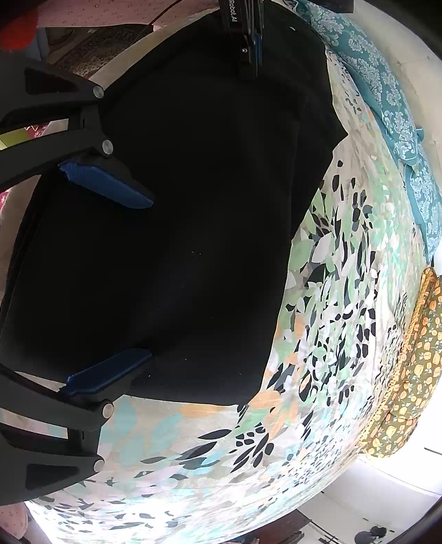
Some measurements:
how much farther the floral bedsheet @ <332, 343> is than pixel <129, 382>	19.4 cm
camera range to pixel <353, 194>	28.6 cm
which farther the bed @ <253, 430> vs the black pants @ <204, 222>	the bed
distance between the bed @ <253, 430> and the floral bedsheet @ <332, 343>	16.7 cm
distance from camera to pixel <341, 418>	35.5 cm
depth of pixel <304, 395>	25.2 cm
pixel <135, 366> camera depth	8.8 cm
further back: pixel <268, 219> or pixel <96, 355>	pixel <268, 219>
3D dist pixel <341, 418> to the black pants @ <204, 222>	53.0 cm
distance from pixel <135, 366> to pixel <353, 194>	36.9 cm
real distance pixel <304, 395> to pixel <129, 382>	26.8 cm
